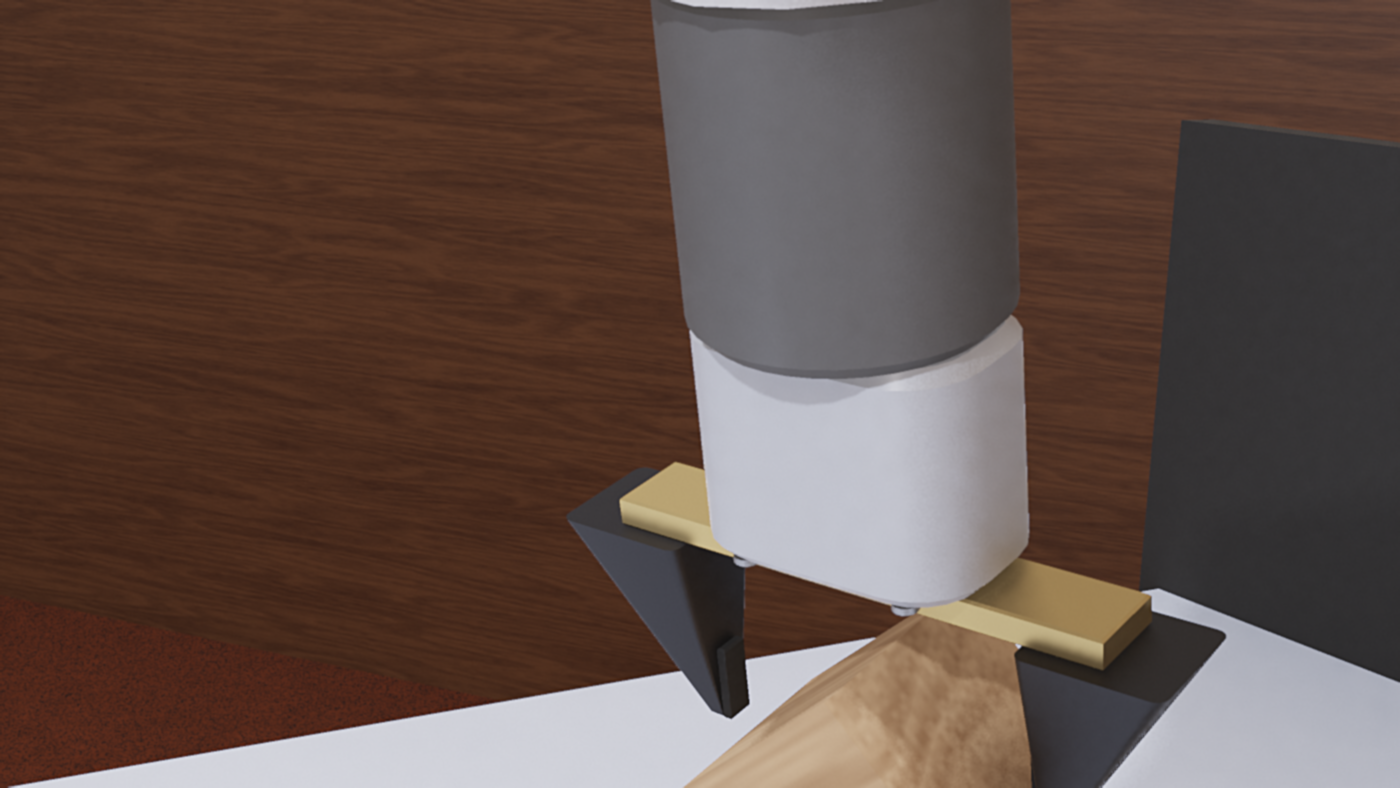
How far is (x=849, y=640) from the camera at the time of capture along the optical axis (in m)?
3.02

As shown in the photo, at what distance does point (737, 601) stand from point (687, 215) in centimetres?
10.3

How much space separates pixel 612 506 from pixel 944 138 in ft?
0.40

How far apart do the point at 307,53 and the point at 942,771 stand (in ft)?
9.84

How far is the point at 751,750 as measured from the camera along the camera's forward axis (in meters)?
0.38

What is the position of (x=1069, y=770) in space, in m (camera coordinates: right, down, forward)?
(0.063, 0.064, 0.354)

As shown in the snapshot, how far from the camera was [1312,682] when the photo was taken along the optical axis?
80.9 centimetres

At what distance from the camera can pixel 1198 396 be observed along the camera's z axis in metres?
0.89

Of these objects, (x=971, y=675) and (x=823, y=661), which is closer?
(x=971, y=675)

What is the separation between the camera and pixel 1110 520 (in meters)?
2.82

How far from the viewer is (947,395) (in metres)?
0.33

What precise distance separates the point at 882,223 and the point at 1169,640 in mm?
89

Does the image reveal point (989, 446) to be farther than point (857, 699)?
No

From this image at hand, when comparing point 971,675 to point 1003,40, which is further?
point 971,675

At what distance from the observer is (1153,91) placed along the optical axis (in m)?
2.70

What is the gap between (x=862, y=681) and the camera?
368 millimetres

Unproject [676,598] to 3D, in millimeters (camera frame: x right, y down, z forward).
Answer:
(-5, 39, 396)

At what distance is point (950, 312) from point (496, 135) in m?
2.84

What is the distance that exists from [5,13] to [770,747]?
3.38 m

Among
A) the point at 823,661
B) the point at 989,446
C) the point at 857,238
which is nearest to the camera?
the point at 857,238

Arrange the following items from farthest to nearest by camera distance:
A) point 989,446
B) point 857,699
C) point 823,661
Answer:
point 823,661 → point 857,699 → point 989,446

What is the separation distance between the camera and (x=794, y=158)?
0.31m

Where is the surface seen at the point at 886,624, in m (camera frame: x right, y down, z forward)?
(0.270, 0.333, 2.991)
